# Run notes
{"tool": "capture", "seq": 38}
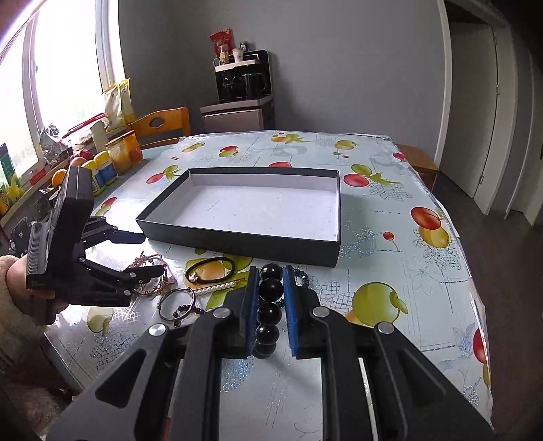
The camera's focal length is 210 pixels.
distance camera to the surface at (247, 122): 111.4 centimeters.
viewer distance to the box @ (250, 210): 32.6 centimeters.
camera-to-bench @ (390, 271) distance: 21.2 centimeters.
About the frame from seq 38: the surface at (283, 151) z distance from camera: 51.9 centimeters.
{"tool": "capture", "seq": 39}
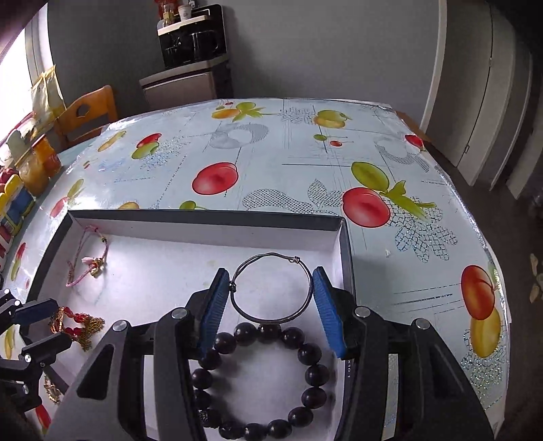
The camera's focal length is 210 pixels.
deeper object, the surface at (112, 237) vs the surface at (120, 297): The surface at (112, 237).
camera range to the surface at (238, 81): 103.5 centimeters.
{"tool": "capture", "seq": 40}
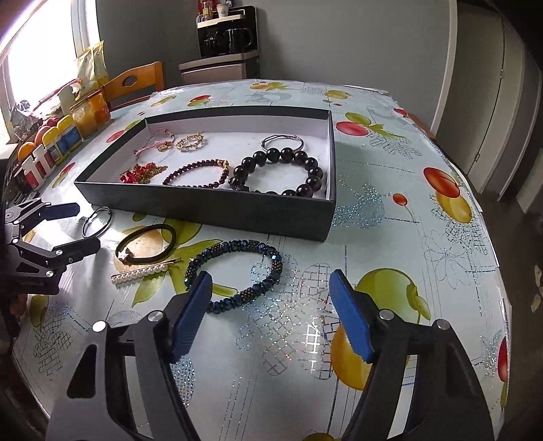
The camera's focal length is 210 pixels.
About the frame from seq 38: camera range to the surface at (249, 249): 24.6 centimeters.
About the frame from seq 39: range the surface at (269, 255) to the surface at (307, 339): 6.9 centimeters.
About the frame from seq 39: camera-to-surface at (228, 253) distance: 16.3 centimeters.
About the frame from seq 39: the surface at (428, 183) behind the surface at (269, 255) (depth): 5.1 centimeters.
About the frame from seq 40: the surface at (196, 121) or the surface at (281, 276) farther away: The surface at (196, 121).
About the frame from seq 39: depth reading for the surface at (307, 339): 11.9 centimeters.
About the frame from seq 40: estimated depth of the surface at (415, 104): 100.9 centimeters.
